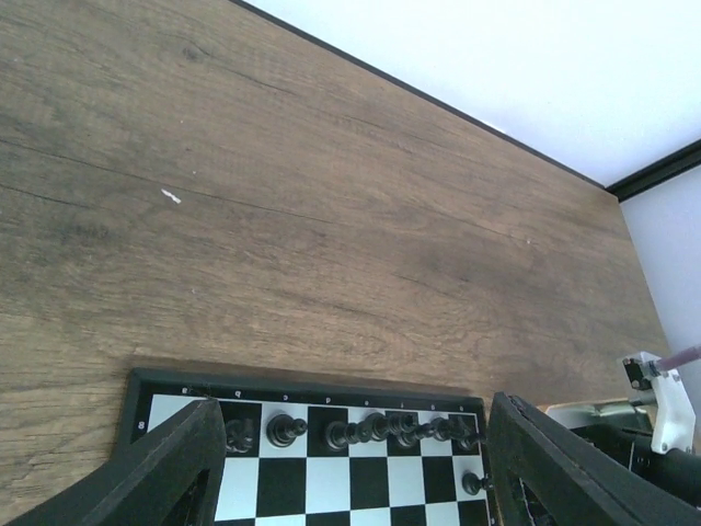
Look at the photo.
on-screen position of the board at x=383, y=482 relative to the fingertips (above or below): below
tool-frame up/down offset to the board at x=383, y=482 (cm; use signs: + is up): -18.6
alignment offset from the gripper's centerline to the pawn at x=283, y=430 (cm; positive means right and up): -4.4, -12.6
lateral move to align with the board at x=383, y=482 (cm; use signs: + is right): +1.9
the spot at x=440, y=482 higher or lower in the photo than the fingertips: lower
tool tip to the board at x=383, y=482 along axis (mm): 132
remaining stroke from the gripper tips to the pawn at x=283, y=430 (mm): 121
